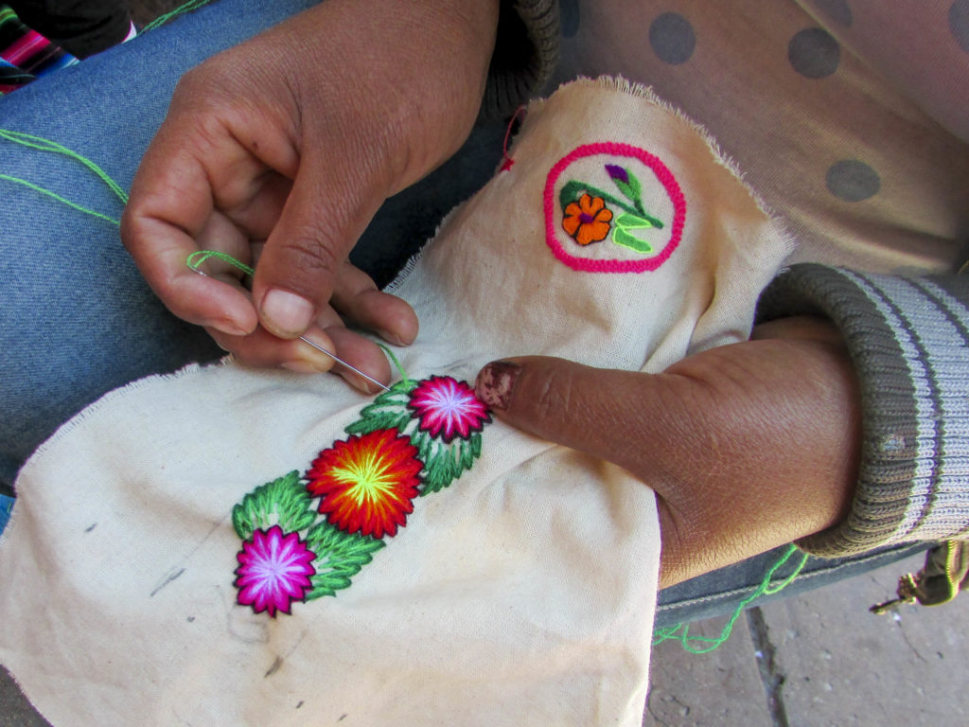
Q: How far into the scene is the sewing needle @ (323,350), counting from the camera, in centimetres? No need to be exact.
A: I'd estimate 22 centimetres.
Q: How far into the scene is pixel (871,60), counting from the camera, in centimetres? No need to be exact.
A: I'd estimate 21 centimetres.
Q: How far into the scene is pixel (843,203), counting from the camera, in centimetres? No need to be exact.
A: I'd estimate 23 centimetres.
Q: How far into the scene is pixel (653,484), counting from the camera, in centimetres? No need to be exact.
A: I'd estimate 20 centimetres.
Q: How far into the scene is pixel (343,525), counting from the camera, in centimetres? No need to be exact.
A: I'd estimate 21 centimetres.
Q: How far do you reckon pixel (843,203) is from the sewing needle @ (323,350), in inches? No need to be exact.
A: approx 5 inches
